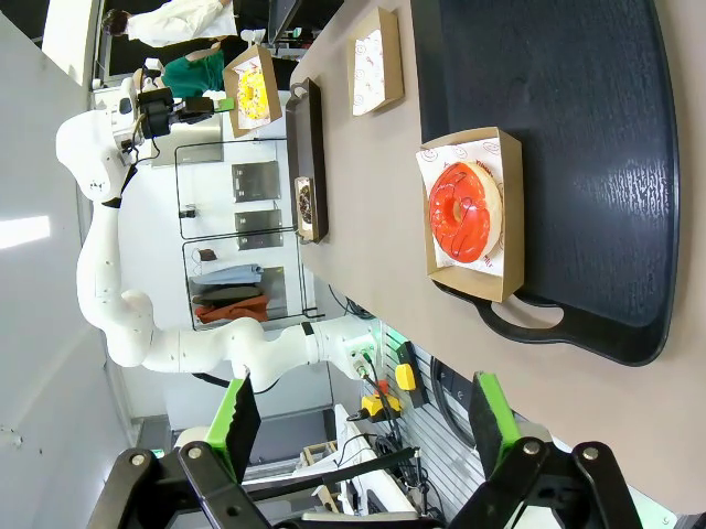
Question: How far does the red donut @ (466, 211) lie from the point of view of this shot?
Answer: Roughly 0.35 m.

Question: Which is at a greater distance from the camera, the spot at pixel (429, 300) or the spot at pixel (196, 128)?
Answer: The spot at pixel (196, 128).

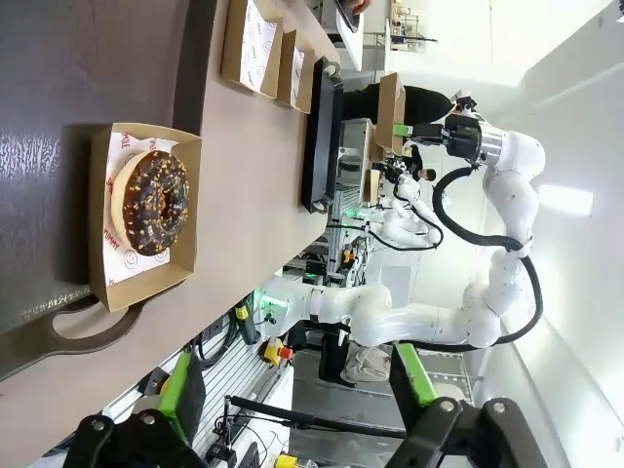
Question: How far does the chocolate donut @ (149, 202) lie from the point of view of this shot?
Answer: Roughly 0.27 m.

Question: Which is at a greater distance from the camera, the spot at pixel (538, 90) or the spot at pixel (258, 275)?
Answer: The spot at pixel (538, 90).

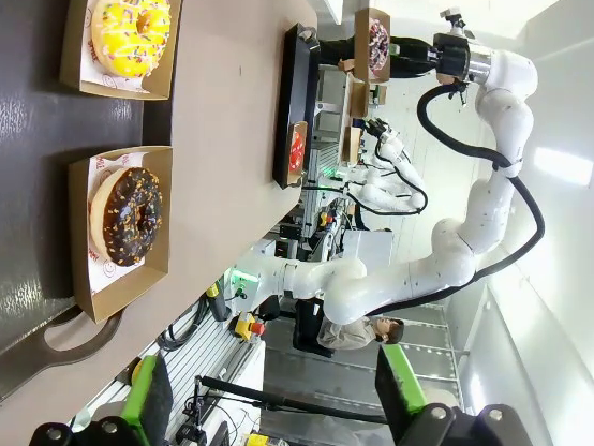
Question: How far does the yellow donut @ (131, 12) lie from the point of view of this shot?
Answer: Roughly 0.26 m.

Question: Which is at a greater distance from the camera, the spot at pixel (179, 40) or the spot at pixel (23, 361)?
Answer: The spot at pixel (179, 40).

